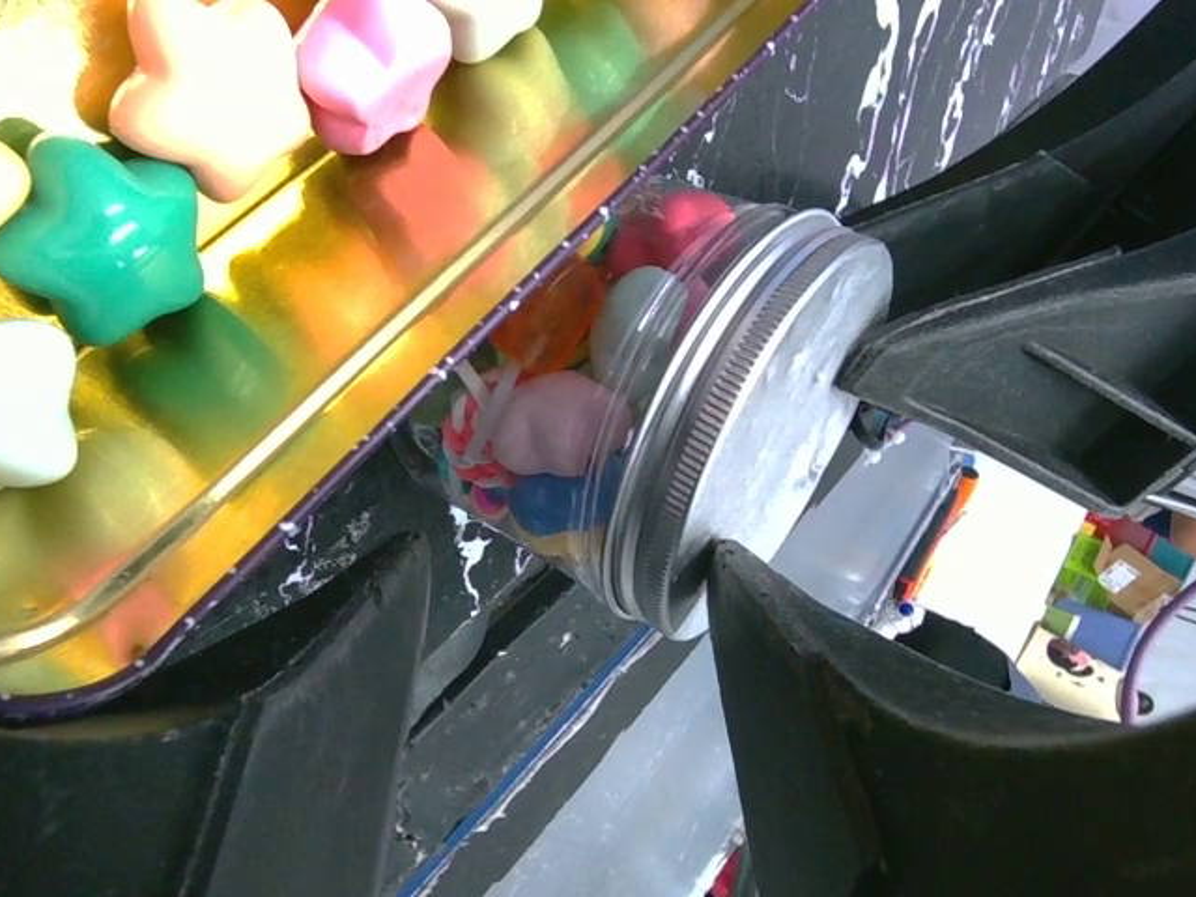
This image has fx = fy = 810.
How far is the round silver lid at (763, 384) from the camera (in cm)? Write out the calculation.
Real span ~ 7.7 cm
Endpoints: (646, 619), (842, 228)
Span in pixels = sqrt((842 - 646)**2 + (619 - 228)**2) = 437 px
Depth = focal length * real span / span in pixels = 810 * 7.7 / 437 = 14.3 cm
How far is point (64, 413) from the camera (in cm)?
8.6
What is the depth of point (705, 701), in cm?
44.6
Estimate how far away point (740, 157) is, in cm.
23.2
